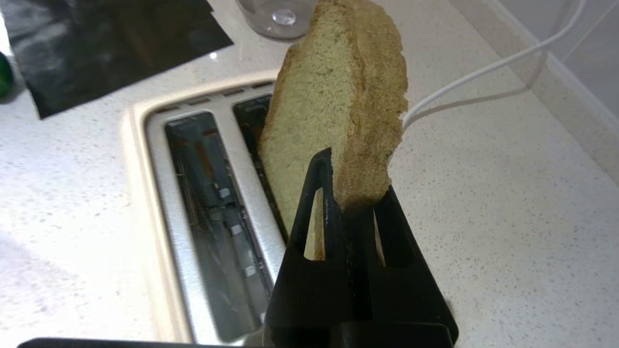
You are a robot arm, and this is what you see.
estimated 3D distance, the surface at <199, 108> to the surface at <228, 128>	2.3 cm
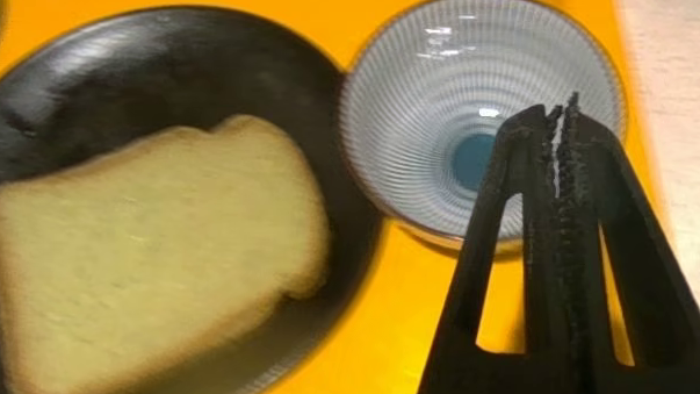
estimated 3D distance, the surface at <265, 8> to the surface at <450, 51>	11.5 cm
